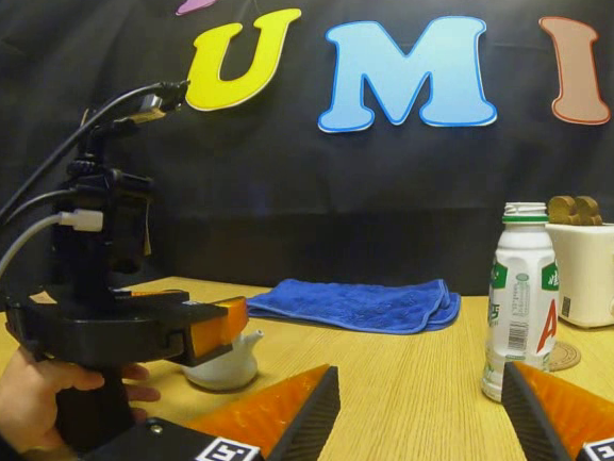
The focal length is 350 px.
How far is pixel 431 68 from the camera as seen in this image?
1.821 ft

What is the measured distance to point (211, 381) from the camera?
293 mm

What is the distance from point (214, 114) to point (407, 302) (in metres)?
0.63

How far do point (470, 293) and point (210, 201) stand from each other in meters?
0.60

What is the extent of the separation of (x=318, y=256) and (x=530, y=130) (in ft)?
1.63

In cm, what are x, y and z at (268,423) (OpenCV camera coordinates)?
(-2.0, 7.5, 10.2)

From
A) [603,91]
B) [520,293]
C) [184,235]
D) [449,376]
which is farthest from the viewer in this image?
[184,235]

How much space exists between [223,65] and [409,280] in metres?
0.71

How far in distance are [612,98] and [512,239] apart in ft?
1.92

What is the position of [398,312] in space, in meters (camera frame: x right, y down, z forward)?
(0.129, 0.138, 0.474)

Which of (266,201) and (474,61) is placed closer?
(474,61)

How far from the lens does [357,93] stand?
2.002 feet

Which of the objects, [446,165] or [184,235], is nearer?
[446,165]

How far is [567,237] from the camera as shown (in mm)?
351

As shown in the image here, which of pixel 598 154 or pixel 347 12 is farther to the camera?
pixel 347 12

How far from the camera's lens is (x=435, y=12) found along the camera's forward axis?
21.78 inches

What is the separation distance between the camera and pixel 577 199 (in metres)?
0.37

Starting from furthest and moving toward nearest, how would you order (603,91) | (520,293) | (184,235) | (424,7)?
1. (184,235)
2. (424,7)
3. (603,91)
4. (520,293)

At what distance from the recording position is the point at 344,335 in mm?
451

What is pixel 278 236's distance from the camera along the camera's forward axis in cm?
70.3

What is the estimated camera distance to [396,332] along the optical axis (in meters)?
0.44

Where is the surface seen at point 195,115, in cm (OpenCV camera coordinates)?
(-29.8, -30.8, 77.4)

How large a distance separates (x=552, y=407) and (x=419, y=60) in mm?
672
